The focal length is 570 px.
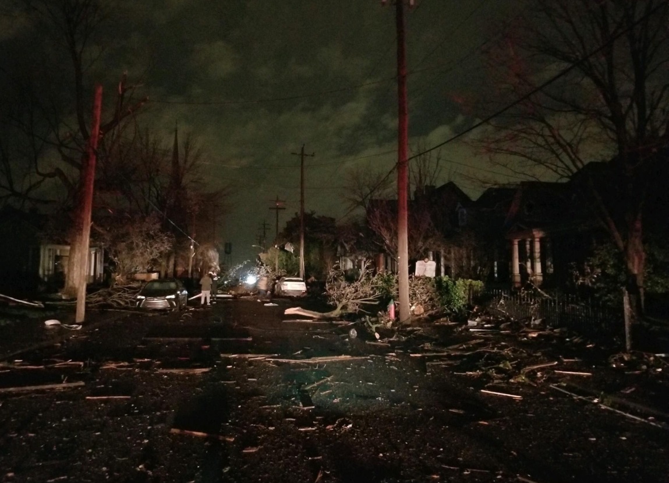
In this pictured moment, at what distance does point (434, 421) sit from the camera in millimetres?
7641

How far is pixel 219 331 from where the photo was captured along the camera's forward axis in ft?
58.2

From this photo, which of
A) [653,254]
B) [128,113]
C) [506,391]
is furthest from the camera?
[128,113]

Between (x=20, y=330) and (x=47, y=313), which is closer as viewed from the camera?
(x=20, y=330)

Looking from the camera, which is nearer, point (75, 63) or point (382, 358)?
point (382, 358)

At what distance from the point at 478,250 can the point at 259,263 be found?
36.1 metres

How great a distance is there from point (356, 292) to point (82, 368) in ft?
41.9

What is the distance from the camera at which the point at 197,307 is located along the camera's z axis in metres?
27.9

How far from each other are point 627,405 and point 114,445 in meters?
7.14

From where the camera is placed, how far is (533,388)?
9734 mm

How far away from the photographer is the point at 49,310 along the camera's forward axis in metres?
21.7

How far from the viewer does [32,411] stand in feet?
26.1

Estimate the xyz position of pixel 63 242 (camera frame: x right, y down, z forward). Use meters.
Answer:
(-16.49, 0.07, 34.72)

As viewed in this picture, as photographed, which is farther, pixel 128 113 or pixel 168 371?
pixel 128 113

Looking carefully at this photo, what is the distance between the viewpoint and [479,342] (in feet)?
48.3

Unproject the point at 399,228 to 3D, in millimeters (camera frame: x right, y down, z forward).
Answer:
(2071, -429, 18312)

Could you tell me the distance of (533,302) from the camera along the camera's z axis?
17.5m

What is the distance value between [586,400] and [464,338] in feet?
21.4

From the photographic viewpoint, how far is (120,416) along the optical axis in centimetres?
770

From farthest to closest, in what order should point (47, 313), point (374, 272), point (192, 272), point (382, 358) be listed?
point (192, 272), point (374, 272), point (47, 313), point (382, 358)

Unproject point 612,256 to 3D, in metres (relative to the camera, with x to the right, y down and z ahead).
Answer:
(8.06, 0.42, 16.58)

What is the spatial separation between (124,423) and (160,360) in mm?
5001

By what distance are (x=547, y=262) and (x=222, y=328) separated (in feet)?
54.4
